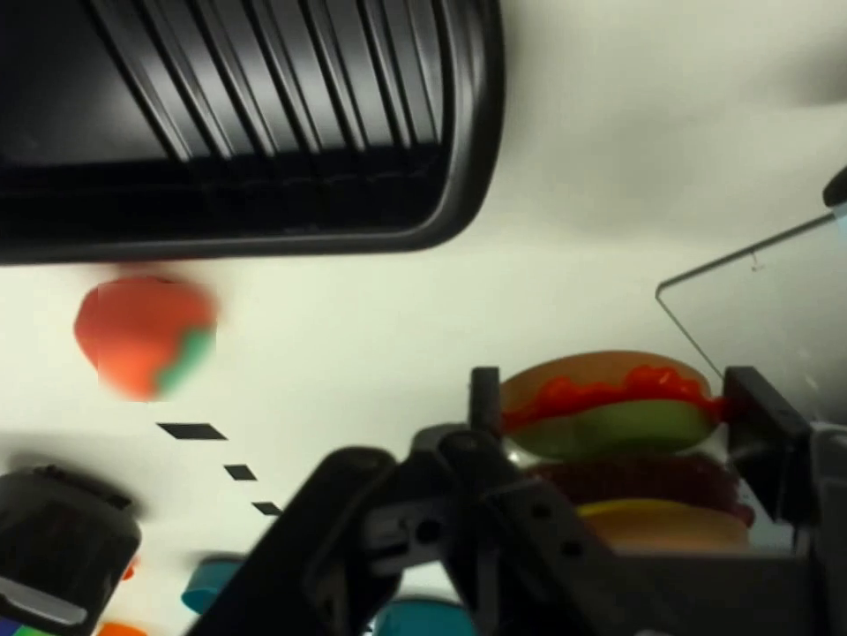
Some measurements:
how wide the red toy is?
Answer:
5.4 cm.
